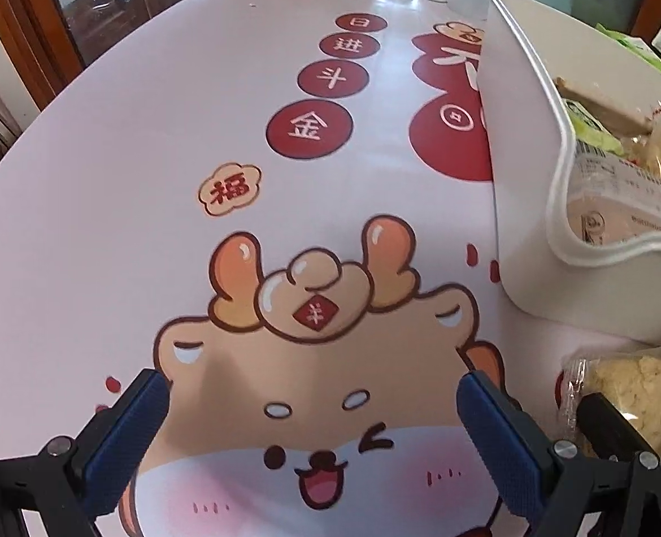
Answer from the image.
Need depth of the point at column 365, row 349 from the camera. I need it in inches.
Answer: 5.7 inches.
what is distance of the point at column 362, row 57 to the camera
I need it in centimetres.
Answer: 26.2 centimetres.
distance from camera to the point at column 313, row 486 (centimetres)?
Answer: 11.7 centimetres.
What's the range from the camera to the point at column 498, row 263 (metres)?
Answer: 0.167 metres.
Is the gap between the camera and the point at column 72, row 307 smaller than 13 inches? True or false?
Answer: True.
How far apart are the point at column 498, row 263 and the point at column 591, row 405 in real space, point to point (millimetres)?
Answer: 87 millimetres.
